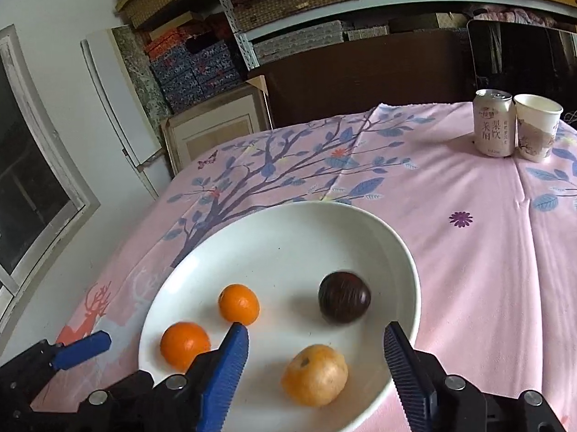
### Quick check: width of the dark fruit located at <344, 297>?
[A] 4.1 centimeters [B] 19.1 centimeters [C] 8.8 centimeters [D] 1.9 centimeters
A

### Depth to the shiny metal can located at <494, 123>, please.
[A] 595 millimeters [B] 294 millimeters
B

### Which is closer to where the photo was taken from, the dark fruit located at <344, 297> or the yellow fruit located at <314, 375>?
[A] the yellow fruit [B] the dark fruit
A

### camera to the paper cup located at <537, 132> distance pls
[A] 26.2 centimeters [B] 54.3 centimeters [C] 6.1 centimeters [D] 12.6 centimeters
A

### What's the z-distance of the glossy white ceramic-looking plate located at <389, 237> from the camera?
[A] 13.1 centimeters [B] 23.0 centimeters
B

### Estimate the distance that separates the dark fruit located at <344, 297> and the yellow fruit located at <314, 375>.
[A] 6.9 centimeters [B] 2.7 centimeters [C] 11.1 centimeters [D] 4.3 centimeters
A

